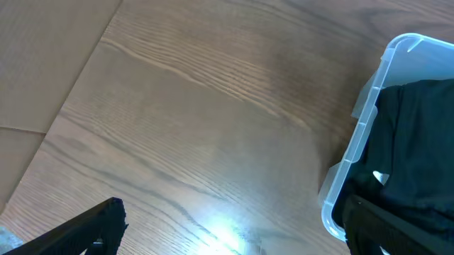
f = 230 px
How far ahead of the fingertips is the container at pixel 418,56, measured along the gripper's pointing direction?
about 26.2 centimeters
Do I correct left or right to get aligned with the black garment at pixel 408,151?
right
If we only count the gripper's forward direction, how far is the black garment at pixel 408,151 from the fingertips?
about 21.5 centimeters
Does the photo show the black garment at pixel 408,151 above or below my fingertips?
above
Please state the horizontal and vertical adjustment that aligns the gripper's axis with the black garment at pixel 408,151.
right: 26.5 centimeters, down: 10.6 centimeters
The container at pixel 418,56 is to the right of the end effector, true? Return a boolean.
true
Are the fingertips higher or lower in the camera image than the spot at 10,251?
higher
